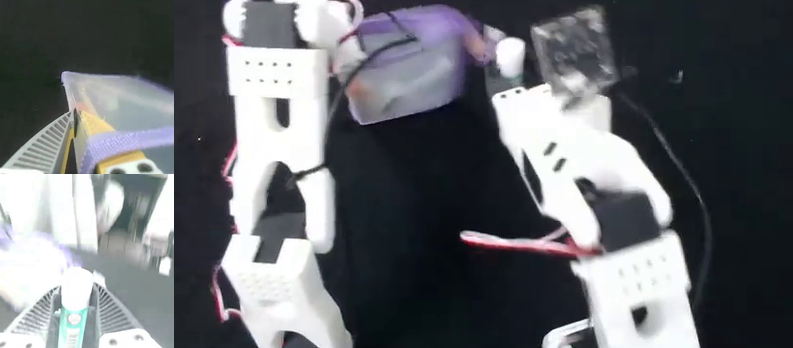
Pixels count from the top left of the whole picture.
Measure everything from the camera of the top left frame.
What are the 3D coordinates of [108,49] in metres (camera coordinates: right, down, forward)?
(0.034, -0.060, 0.276)

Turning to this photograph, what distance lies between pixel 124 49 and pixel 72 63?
0.086 m

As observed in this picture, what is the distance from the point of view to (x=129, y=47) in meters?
0.280

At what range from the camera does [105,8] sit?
0.891 feet

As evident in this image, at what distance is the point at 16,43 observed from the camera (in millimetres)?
262

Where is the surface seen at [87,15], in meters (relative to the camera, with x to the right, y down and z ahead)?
(0.000, -0.109, 0.270)

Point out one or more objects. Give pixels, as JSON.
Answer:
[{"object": "purple zip band", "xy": [143, 140]}, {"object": "pouch", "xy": [131, 107]}]

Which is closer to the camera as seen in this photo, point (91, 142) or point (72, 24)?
point (91, 142)

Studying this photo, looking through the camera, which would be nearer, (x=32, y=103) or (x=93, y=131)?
(x=93, y=131)

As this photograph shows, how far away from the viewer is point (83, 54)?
272mm

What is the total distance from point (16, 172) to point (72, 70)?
208 mm

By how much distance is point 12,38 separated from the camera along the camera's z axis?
261 mm

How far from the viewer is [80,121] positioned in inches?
4.74

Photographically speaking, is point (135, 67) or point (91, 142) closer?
point (91, 142)

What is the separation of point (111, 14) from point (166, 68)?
0.419 feet

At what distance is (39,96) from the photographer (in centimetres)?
26.9

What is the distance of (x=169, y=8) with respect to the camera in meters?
0.283

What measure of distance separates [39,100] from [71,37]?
10.6 cm
